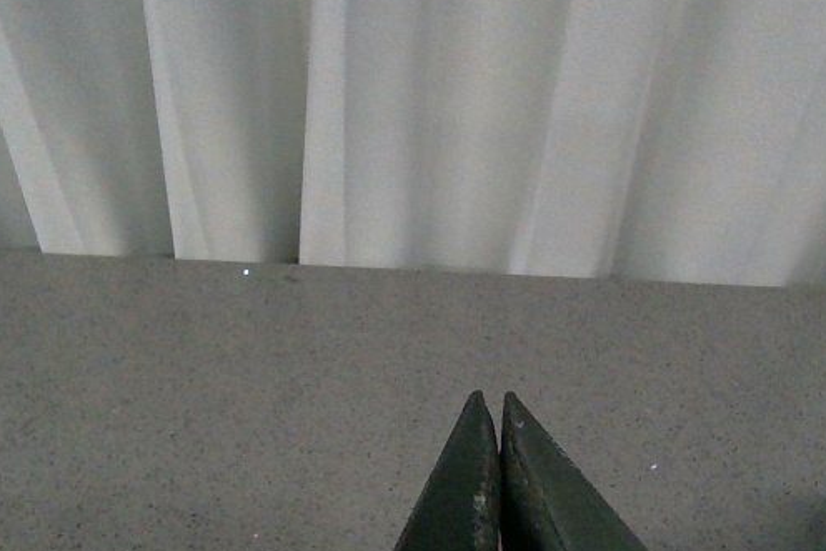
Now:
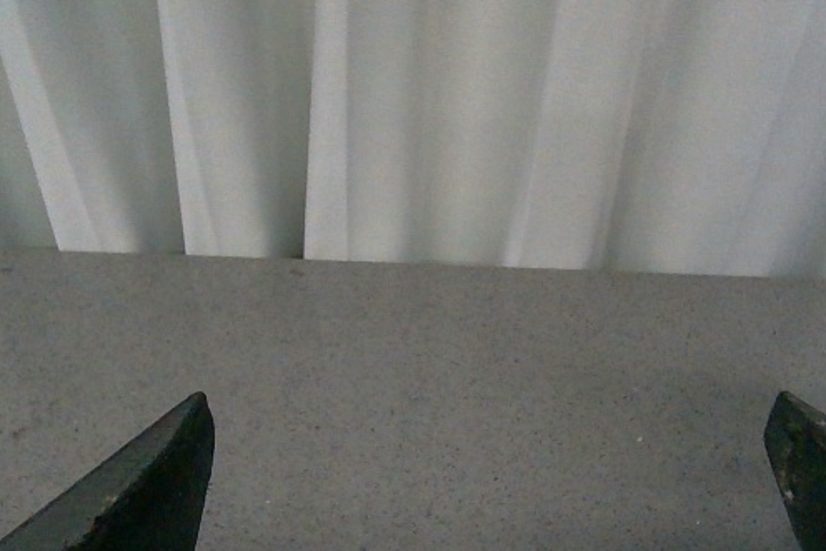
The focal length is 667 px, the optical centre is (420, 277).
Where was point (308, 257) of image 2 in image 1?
[304, 262]
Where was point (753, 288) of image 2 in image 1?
[770, 299]
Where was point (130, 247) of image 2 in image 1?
[117, 249]
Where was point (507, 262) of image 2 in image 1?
[512, 269]
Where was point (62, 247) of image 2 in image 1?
[45, 249]
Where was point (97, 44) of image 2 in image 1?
[79, 36]
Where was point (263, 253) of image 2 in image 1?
[257, 257]
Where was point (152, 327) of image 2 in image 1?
[137, 337]
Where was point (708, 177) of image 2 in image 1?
[726, 182]
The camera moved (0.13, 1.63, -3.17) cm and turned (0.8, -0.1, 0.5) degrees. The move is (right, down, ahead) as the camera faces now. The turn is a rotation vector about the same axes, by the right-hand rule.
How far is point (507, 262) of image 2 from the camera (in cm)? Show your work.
Same point in image 1: (512, 269)
Lens distortion: small
With the camera's turn undone = (512, 269) rotated by (-0.8, 0.1, -0.5) degrees = (513, 278)
Shift in y = 278 - 262 = 16 px
Pixels from centre = 278 - 277 = 1 px
Depth = (focal length * move down - pixels from centre * move ahead) / shift = (667 * 1.63 - 1 * (-3.17)) / 16 = (1087.21 - (-3.17)) / 16 = 1090.38 / 16 = 68.1 cm
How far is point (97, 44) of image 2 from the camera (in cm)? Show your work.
Same point in image 1: (79, 36)
Lens distortion: small
With the camera's turn undone = (79, 36) rotated by (-0.8, 0.1, -0.5) degrees = (80, 50)
Shift in x = 80 - 97 = -17 px
Pixels from centre = 80 - 420 = -340 px
Depth = (focal length * move right - pixels from centre * move ahead) / shift = (667 * 0.13 - (-340) * (-3.17)) / (-17) = (86.71 - 1077.8) / (-17) = -991.09 / (-17) = 58.3 cm
